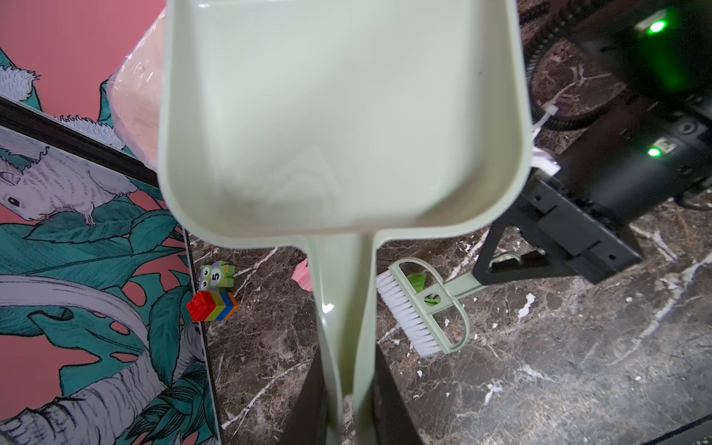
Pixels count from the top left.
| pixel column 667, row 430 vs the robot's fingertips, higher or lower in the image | Lower. |
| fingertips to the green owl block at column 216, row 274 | 44.9 cm. |
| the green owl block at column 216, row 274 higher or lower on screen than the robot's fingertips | Higher. |
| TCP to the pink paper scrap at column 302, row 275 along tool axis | 27.2 cm. |
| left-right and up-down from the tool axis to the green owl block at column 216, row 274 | Left by 24.3 cm; down by 21.4 cm. |
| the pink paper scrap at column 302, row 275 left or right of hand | Left. |
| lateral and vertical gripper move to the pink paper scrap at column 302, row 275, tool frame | Left by 7.4 cm; down by 18.5 cm. |
